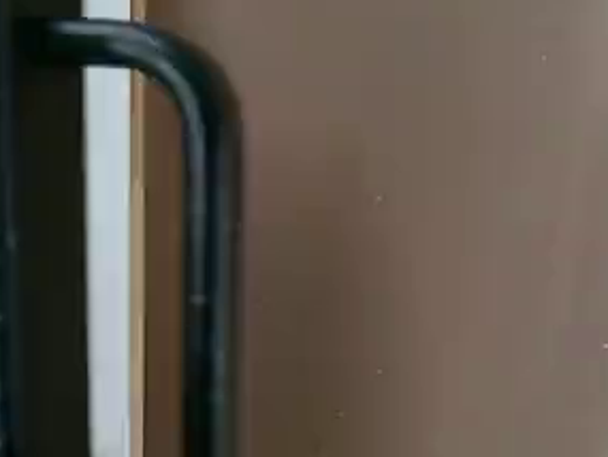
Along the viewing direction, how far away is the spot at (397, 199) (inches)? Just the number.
10.2
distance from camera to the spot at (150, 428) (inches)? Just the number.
10.9
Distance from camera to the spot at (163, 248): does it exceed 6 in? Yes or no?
yes
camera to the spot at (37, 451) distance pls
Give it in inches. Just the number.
5.6
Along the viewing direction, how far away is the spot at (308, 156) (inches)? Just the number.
10.4
